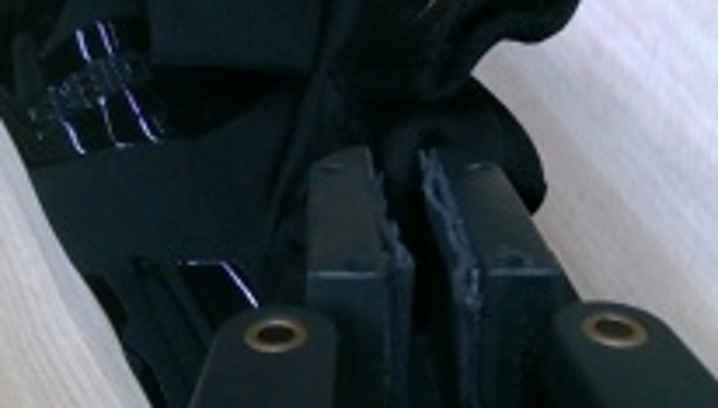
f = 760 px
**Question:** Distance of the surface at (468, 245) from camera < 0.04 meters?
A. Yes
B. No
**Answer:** B

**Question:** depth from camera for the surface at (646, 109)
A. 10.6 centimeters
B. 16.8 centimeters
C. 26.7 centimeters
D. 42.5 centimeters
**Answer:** B

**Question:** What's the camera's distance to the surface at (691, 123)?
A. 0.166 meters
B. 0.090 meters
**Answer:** A

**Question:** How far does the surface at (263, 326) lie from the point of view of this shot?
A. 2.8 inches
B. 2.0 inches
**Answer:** A

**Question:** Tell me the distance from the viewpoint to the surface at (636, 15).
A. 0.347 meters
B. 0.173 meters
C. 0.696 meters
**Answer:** B

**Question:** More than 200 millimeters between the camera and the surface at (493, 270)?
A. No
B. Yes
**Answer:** A

